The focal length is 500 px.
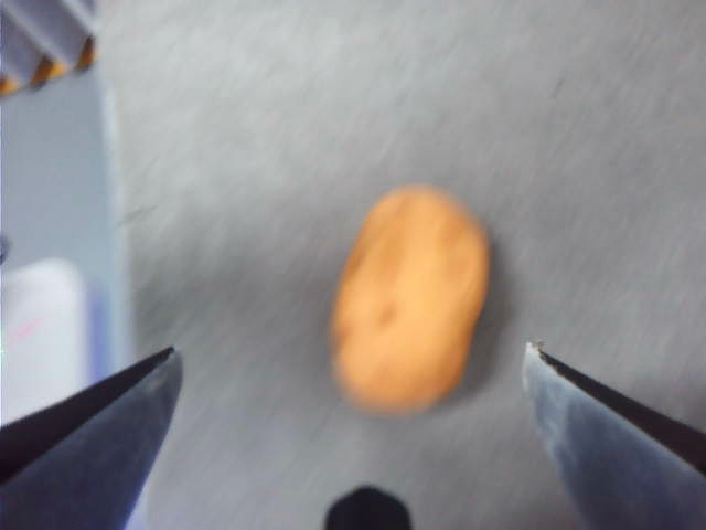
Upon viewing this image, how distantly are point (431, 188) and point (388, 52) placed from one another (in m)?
0.088

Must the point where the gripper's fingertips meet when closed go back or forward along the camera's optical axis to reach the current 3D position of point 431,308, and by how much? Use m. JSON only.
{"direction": "forward", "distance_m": 0.052}

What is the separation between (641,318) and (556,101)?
0.115m

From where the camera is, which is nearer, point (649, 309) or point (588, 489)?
point (588, 489)

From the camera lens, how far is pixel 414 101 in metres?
0.268

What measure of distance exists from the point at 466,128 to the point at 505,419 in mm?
144

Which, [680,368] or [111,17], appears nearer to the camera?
[680,368]

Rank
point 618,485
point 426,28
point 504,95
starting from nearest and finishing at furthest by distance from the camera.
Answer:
point 618,485, point 504,95, point 426,28

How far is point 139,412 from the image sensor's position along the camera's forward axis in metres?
0.106

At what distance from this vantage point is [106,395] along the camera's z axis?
0.324 ft

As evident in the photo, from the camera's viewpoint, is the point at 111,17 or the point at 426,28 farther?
the point at 111,17

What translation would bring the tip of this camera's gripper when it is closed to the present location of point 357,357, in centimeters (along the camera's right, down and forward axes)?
(-0.1, 1.0, 5.5)

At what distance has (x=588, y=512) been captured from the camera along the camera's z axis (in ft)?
0.352

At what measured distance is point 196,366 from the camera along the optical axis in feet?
0.799

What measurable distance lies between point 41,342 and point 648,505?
30.5cm

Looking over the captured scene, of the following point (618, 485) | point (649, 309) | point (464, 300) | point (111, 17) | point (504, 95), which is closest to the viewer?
point (618, 485)

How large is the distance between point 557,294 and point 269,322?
13.6 centimetres

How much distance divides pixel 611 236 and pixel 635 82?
8.4 centimetres

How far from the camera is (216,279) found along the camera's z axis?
0.841 feet

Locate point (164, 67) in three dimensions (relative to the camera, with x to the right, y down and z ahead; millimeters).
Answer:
(-121, -120, 306)

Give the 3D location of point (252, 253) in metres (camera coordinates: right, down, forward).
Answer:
(-0.057, -0.005, 0.258)

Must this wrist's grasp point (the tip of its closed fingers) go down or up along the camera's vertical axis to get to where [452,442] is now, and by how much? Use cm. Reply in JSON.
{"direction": "down", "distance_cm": 5.1}

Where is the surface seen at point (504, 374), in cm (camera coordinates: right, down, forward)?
(6.2, 4.9, 21.8)

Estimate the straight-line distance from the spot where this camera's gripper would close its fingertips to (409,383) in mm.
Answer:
57

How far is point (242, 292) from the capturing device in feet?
0.826

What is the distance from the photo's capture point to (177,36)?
1.024ft

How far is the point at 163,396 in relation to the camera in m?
0.115
